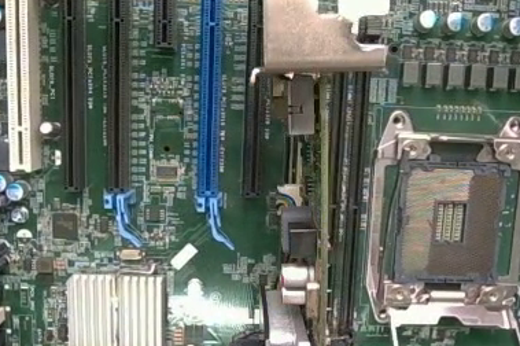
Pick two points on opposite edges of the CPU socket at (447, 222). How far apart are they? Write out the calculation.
True size ≈ 8.6 cm
Edges: (443, 317), (452, 135)
Size in pixels = √((452 − 443)² + (317 − 135)²) = 182 px
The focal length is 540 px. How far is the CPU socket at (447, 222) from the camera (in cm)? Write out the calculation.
Depth = focal length × true size ÷ size in pixels = 540 × 8.6 ÷ 182 = 25.5 cm
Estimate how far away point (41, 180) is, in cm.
24.9
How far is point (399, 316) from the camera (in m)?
0.254
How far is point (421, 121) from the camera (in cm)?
25.2
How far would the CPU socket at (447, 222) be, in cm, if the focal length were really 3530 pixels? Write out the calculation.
Depth = focal length × true size ÷ size in pixels = 3530 × 8.6 ÷ 182 = 166.8 cm
